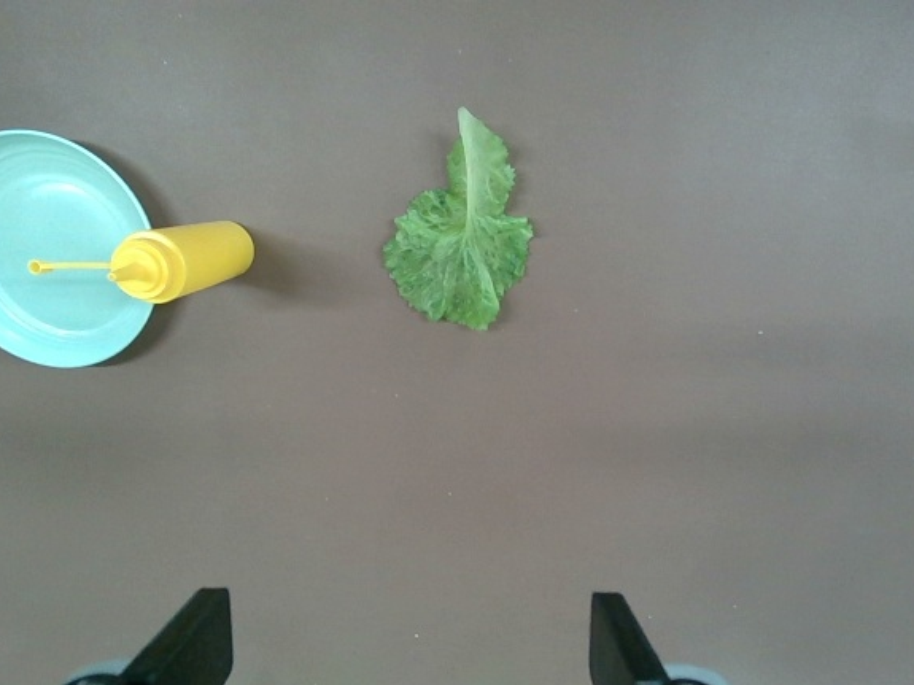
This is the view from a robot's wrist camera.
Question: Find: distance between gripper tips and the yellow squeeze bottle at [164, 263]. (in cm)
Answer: 32.1 centimeters.

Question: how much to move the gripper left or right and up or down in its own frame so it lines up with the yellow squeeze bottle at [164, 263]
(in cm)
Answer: Left by 17.5 centimeters, then up by 11.0 centimeters.

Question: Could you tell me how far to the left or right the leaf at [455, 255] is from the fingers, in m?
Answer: Right by 0.013 meters.

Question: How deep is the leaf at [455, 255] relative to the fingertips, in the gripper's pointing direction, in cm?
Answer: 36.7 centimeters.

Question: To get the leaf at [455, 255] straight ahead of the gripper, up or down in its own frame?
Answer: Up.

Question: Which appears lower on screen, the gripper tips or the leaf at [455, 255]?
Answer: The gripper tips.

